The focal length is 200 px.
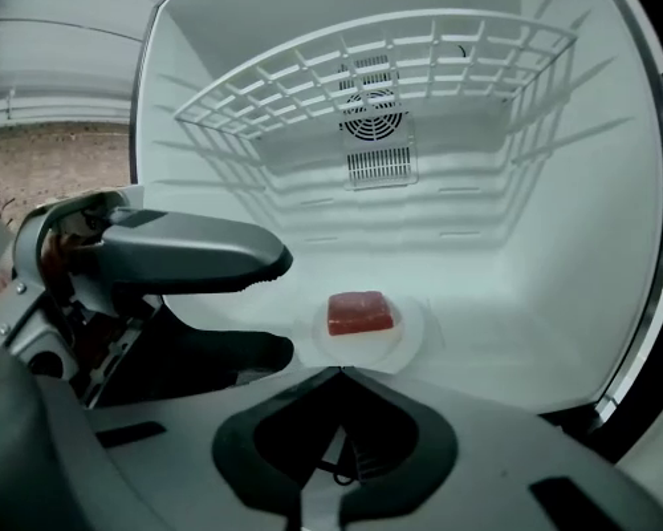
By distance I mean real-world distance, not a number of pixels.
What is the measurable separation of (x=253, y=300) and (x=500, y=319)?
1.002 ft

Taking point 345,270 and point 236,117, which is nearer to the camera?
point 236,117

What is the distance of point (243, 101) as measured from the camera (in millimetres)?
164

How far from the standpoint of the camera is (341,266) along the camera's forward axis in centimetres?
32.1

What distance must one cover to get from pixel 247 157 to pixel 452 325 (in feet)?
1.121

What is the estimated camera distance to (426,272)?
276 mm

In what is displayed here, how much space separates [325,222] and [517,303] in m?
0.285

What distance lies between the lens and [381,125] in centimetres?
23.3

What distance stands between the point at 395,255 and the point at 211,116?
0.295m

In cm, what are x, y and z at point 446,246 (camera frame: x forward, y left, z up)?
(25.8, -16.1, 2.8)

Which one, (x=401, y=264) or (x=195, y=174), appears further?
(x=401, y=264)

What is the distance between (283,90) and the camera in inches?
6.29

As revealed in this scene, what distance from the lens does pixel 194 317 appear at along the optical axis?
18.8cm

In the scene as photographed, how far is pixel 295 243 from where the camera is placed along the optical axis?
1.114 feet

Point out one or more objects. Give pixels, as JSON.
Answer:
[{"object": "wire shelf", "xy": [371, 77]}]

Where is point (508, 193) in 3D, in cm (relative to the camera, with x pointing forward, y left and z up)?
(19.8, -22.7, 9.6)

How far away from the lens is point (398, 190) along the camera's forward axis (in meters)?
0.263

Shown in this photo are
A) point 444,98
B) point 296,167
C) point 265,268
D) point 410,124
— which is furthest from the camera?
point 296,167
